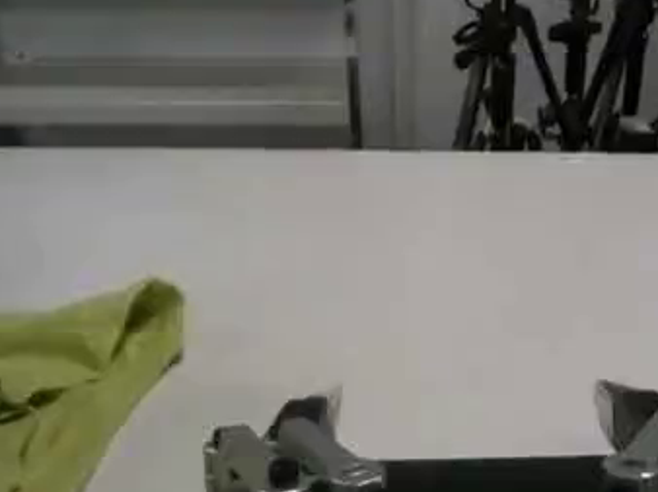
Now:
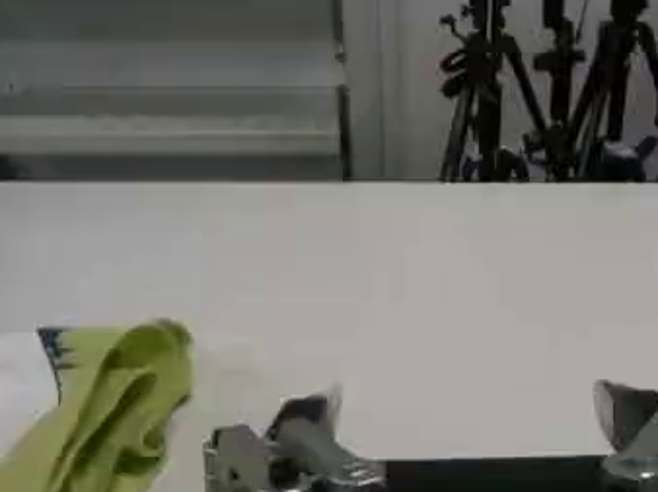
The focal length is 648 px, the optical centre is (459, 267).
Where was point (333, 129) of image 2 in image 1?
[344, 101]
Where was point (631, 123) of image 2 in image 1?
[648, 98]
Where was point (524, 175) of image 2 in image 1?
[537, 148]
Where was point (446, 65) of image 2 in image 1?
[459, 36]
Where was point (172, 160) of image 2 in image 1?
[182, 132]
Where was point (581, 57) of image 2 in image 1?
[597, 29]
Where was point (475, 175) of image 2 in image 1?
[488, 147]
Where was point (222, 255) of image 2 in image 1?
[227, 224]
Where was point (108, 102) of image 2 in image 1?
[117, 72]
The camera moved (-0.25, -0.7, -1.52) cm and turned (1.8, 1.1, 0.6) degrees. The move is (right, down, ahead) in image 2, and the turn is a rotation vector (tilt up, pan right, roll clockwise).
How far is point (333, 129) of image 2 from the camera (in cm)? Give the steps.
Same point in image 1: (344, 101)
Lens distortion: small
Without the rotation = (344, 101) rotated by (-1.8, -1.1, -0.6) degrees = (330, 123)
Disparity in y = 123 - 129 = -6 px, too small to triangulate
Depth by eye ~ 114.9 cm
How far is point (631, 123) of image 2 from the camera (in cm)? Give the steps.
Same point in image 1: (648, 98)
Lens distortion: small
Without the rotation = (648, 98) rotated by (-1.8, -1.1, -0.6) degrees = (632, 119)
Disparity in y = 119 - 123 = -4 px, too small to triangulate
Depth by eye ~ 143.7 cm
